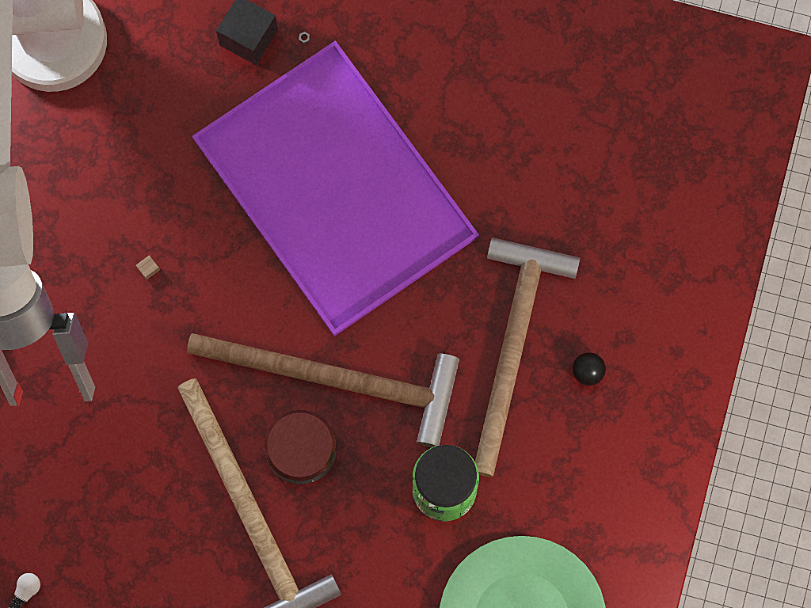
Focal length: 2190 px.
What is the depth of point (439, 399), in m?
2.605
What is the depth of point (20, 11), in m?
2.492
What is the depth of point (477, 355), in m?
2.644
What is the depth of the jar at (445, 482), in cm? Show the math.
Physical size ~ 7.4 cm
Endpoints: (413, 482), (477, 482)
Size in pixels = 477 - 413 = 64 px
Depth = focal length * physical size / size in pixels = 2190 * 7.4 / 64 = 253.2 cm
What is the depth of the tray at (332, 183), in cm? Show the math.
Physical size ~ 31.0 cm
Endpoints: (264, 87), (406, 286)
Size in pixels = sqrt((406 - 264)**2 + (286 - 87)**2) = 244 px
Depth = focal length * physical size / size in pixels = 2190 * 31.0 / 244 = 278.2 cm
